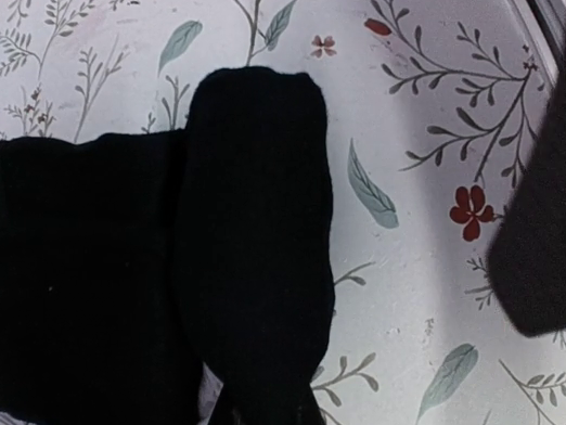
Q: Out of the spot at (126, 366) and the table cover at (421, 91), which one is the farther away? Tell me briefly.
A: Probably the table cover at (421, 91).
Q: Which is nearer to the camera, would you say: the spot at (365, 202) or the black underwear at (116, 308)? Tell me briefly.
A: The black underwear at (116, 308) is closer.
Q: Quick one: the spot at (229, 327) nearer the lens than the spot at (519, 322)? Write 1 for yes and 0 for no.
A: 0
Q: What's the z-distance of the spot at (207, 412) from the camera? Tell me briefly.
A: That's 3.8 inches.
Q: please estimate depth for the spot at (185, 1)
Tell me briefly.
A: Approximately 5.2 inches.
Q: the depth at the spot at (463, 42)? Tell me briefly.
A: 5.2 inches.
